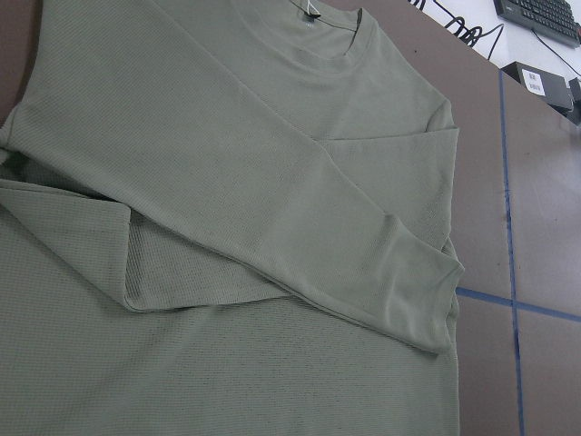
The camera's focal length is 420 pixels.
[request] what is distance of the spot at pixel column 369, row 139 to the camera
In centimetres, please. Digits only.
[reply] 49.4
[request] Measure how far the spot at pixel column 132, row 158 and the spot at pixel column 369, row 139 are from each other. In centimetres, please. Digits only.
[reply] 27.4
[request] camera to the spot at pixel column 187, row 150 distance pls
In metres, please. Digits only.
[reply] 0.360
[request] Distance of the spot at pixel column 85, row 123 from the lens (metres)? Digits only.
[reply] 0.318
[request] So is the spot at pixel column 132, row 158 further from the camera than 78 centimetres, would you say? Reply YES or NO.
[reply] NO
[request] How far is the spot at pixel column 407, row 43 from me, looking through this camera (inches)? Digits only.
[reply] 22.9
